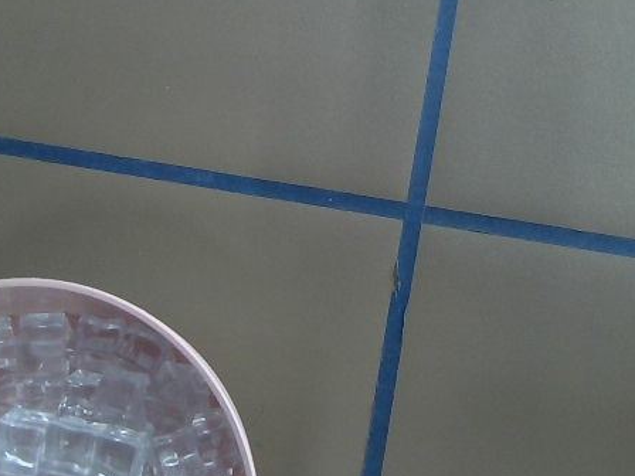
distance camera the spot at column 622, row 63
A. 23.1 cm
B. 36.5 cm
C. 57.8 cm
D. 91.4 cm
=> B.
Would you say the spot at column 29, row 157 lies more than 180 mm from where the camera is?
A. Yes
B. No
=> A.
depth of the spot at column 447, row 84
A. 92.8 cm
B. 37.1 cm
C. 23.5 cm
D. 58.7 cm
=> B.
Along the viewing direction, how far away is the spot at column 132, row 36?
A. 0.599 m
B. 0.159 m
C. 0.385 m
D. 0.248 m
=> C.
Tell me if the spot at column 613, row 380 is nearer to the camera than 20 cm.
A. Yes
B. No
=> B.
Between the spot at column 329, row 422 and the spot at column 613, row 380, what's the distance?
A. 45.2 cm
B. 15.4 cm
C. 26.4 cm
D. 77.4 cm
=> B.
